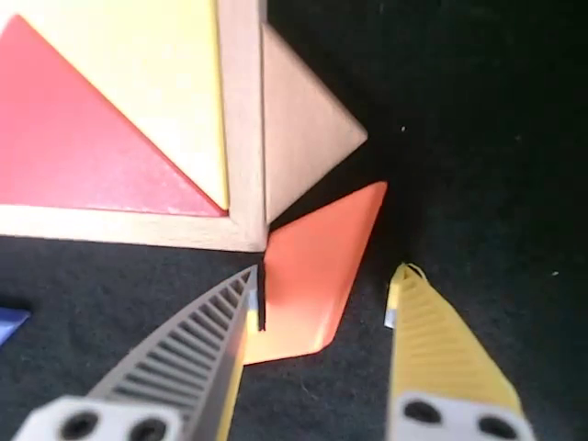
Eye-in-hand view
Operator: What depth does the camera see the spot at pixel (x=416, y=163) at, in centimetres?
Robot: 10.7 centimetres, roughly.
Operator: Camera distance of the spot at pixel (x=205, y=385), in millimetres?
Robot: Estimated at 81 millimetres.
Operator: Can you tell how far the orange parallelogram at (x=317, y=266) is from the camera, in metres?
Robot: The camera is 0.118 metres from the orange parallelogram at (x=317, y=266).
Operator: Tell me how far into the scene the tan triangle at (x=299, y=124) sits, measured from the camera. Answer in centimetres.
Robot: Looks like 10.4 centimetres.
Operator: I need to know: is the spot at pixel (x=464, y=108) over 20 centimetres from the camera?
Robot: no
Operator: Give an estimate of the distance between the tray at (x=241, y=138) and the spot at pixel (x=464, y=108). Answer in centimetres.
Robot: Best guess: 5.5 centimetres.
